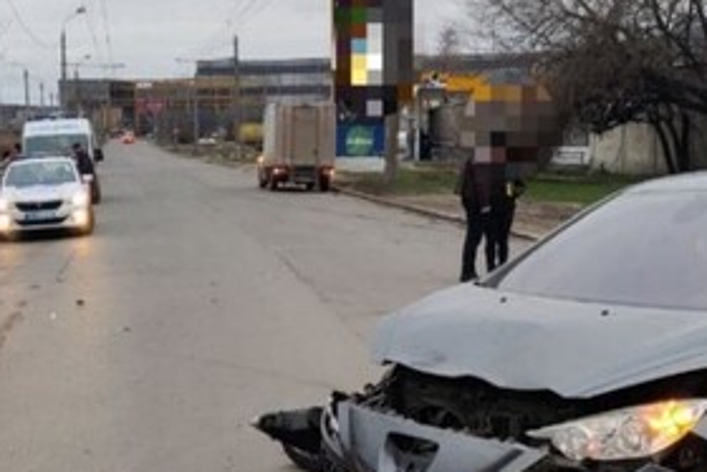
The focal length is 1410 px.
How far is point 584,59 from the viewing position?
3733 centimetres

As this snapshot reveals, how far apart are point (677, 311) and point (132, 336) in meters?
7.70

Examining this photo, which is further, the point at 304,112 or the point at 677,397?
the point at 304,112

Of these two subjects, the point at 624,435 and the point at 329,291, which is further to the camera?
the point at 329,291

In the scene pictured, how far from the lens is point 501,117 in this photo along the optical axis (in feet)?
45.2

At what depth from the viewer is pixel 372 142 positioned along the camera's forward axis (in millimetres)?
57684

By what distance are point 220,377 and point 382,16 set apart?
20620 millimetres

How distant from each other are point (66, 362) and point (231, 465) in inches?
162

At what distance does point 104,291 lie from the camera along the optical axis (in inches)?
644

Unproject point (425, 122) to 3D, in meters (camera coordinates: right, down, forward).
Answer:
(3.30, -5.18, 64.57)

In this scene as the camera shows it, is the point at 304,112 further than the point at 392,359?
Yes

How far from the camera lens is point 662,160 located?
5173 centimetres

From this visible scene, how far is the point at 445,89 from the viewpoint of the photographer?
52.1 metres

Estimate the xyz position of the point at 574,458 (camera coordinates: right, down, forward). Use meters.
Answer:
(0.75, 0.75, 4.68)

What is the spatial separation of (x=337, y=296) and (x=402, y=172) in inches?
1465

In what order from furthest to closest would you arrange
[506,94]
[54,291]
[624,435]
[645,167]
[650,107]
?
1. [645,167]
2. [650,107]
3. [54,291]
4. [506,94]
5. [624,435]

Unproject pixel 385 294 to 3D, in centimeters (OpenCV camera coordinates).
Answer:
(35, 64, 1541)

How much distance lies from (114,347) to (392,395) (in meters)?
6.67

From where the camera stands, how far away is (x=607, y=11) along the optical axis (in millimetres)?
37152

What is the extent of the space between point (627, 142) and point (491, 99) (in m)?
41.5

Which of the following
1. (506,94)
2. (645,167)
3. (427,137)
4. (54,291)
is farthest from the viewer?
(427,137)

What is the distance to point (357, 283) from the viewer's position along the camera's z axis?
16.6 metres

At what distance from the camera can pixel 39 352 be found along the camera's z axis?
11714mm
